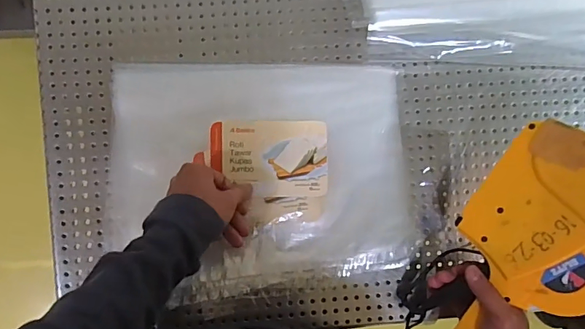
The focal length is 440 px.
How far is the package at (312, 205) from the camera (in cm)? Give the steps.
Edges: (107, 203), (424, 203)
Actual span ~ 36.0 cm
Apparent span = 424 - 107 = 317 px
Depth = focal length * actual span / apparent span = 440 * 36.0 / 317 = 50.0 cm
